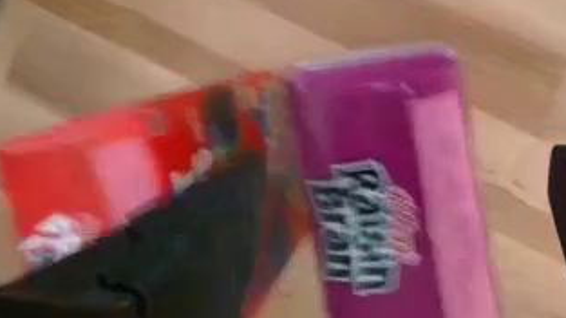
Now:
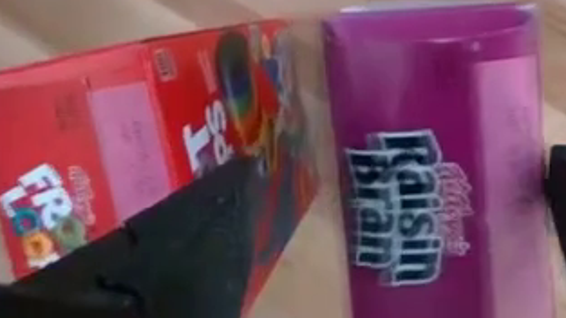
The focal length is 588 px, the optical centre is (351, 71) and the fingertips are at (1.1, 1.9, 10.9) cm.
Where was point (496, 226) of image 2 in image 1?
[441, 239]
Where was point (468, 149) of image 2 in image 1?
[412, 174]
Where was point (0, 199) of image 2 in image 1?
[22, 247]
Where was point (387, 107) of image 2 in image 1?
[341, 144]
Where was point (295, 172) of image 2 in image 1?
[286, 209]
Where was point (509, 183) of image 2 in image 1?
[448, 202]
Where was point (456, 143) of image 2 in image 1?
[401, 170]
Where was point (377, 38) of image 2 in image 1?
[328, 87]
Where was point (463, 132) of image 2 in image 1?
[407, 160]
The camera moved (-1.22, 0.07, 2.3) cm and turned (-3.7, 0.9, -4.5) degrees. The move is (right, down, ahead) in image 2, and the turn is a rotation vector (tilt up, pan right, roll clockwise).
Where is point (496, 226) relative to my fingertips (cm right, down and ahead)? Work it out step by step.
In image 1: (441, 239)
Lens distortion: small
Corrected for the turn = (441, 239) rotated by (3.7, -0.9, 4.5) degrees = (418, 204)
Shift in x = 418 − 496 = -78 px
Pixels from centre = 418 − 351 = 67 px
Depth = (focal length × move right − pixels from centre × move ahead) ÷ shift = (588 × (-1.22) − 67 × 2.3) ÷ (-78) = (-717.36 − 154.1) ÷ (-78) = -871.46 ÷ (-78) = 11.2 cm
Right of the camera = (x − centre x) × depth ÷ focal length = (496 − 351) × 11.2 ÷ 588 = 2.8 cm
Down from the camera = (y − centre y) × depth ÷ focal length = (226 − 71) × 11.2 ÷ 588 = 3.0 cm
From the fingertips = (right, down, depth) − fingertips = (2.8, 3.0, 11.2) − (1.1, 1.9, 10.9) = (1.7, 1.1, 0.3) cm
Between the fingers? maybe
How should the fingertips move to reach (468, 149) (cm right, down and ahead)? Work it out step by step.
In image 1: (412, 174)
Lens distortion: small
Corrected for the turn = (412, 174) rotated by (3.7, -0.9, 4.5) degrees = (395, 139)
Shift in x = 395 − 468 = -73 px
Pixels from centre = 395 − 351 = 44 px
Depth = (focal length × move right − pixels from centre × move ahead) ÷ shift = (588 × (-1.22) − 44 × 2.3) ÷ (-73) = (-717.36 − 101.2) ÷ (-73) = -818.56 ÷ (-73) = 11.2 cm
Right of the camera = (x − centre x) × depth ÷ focal length = (468 − 351) × 11.2 ÷ 588 = 2.2 cm
Down from the camera = (y − centre y) × depth ÷ focal length = (149 − 71) × 11.2 ÷ 588 = 1.5 cm
From the fingertips = (right, down, depth) − fingertips = (2.2, 1.5, 11.2) − (1.1, 1.9, 10.9) = (1.1, -0.4, 0.3) cm
Between the fingers? yes
